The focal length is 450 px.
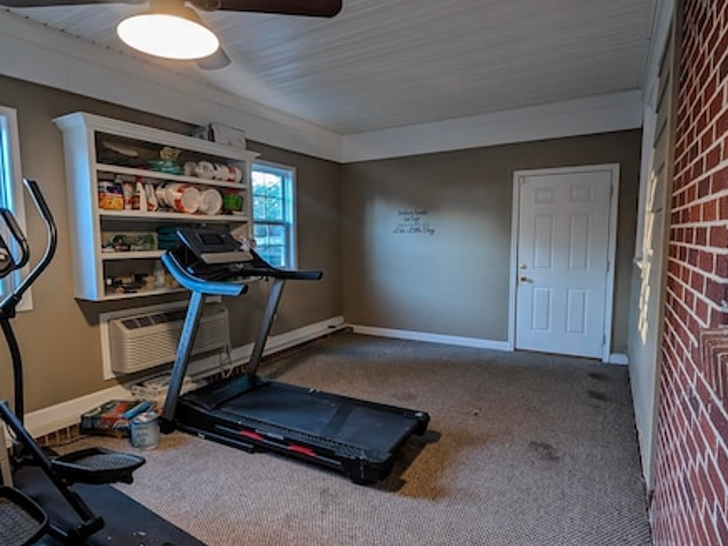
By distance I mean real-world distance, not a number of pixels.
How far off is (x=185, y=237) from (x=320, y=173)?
8.69 feet

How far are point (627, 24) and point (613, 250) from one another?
7.31 ft

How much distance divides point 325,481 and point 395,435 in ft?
1.67

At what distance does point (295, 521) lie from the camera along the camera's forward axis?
2.10 metres

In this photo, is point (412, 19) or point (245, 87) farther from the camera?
point (245, 87)

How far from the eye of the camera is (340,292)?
6035 millimetres

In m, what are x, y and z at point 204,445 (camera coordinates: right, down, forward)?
(-1.02, 1.10, 2.85)

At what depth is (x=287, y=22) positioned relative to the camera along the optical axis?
2827 mm

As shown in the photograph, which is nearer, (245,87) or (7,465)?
(7,465)

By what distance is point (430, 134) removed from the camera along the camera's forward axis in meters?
5.27

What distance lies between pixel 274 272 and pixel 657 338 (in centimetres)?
247

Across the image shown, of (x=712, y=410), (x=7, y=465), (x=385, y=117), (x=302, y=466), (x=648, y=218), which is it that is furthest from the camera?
(x=385, y=117)

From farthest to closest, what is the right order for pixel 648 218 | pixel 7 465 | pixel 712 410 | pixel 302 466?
pixel 648 218 > pixel 302 466 > pixel 7 465 > pixel 712 410

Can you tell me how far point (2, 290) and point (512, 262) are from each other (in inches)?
176

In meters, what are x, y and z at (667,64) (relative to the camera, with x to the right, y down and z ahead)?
(1.61, -1.11, 2.45)

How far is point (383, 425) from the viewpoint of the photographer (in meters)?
2.88

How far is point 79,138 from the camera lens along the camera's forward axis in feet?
9.68

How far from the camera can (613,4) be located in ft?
8.83

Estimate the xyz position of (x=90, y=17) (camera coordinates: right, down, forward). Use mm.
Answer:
(-1668, -1557, 2749)

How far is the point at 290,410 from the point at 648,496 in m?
2.13

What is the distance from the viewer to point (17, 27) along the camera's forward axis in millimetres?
2728

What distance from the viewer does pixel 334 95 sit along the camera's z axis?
4.26 m

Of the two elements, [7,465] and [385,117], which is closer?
[7,465]
